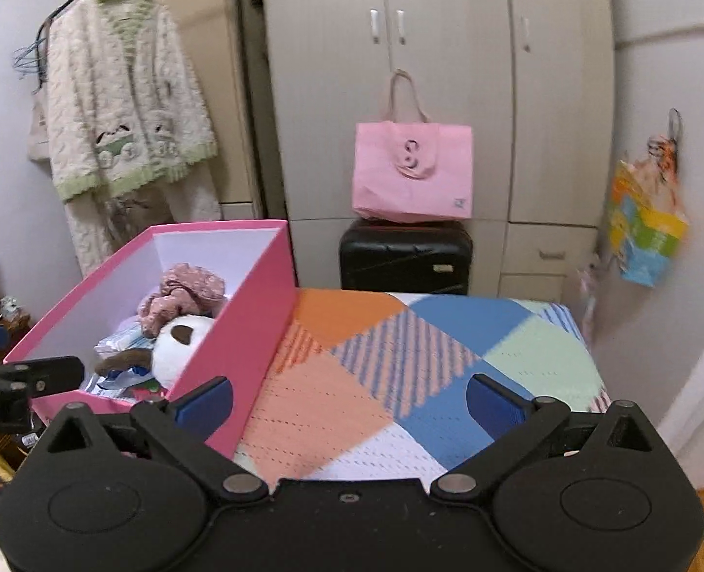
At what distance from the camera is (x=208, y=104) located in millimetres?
1073

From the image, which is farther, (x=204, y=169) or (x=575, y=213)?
(x=204, y=169)

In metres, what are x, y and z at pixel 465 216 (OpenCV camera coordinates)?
(0.286, -0.177, 0.879)

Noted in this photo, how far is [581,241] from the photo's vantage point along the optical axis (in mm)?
1024

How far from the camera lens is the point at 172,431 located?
6.7 centimetres

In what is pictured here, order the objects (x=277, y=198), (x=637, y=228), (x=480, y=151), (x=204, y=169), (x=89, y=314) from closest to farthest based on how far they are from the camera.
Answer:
(x=89, y=314)
(x=637, y=228)
(x=480, y=151)
(x=204, y=169)
(x=277, y=198)

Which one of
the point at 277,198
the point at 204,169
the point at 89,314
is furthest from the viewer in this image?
the point at 277,198

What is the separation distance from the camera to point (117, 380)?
0.274 metres

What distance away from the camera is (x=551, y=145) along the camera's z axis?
0.894 meters

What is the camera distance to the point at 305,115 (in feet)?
3.174

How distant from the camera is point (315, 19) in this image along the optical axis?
32.05 inches

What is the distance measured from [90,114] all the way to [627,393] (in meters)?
1.615

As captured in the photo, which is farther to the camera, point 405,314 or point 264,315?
point 405,314

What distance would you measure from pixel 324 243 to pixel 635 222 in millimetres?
906

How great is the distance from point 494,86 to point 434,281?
0.578 meters

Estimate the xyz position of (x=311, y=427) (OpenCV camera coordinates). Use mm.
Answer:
(-34, 116, 282)

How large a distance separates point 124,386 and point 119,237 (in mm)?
1301

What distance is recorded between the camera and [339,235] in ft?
3.755

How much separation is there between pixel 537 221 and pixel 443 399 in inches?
36.48

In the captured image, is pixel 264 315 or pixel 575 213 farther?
pixel 575 213

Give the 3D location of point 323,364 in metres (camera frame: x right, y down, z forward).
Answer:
(-0.028, 0.077, 0.351)

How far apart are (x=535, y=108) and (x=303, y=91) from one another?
26.16 inches

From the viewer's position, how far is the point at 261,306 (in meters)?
0.339
